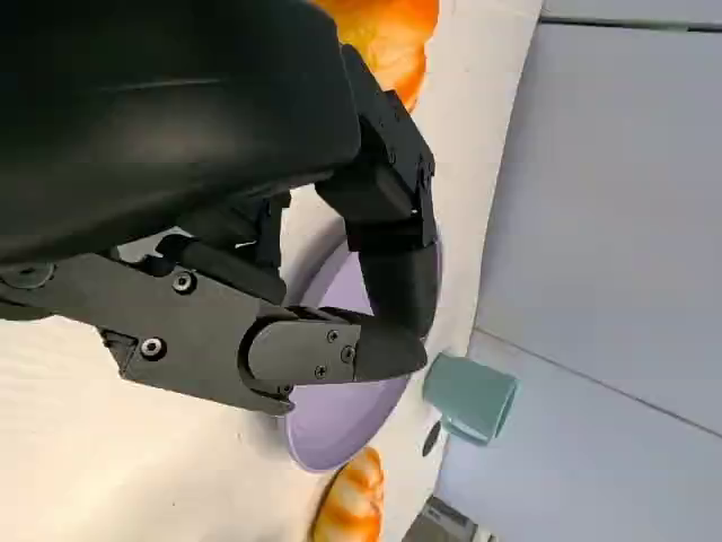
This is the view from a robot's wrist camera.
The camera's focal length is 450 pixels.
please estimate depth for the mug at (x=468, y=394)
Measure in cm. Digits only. 48.8
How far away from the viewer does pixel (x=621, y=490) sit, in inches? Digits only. 21.9
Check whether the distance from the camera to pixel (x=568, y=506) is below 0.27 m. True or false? False.
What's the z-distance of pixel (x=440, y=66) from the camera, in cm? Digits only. 31.6
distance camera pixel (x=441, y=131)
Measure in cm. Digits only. 35.2
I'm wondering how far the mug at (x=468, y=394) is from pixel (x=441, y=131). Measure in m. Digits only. 0.286
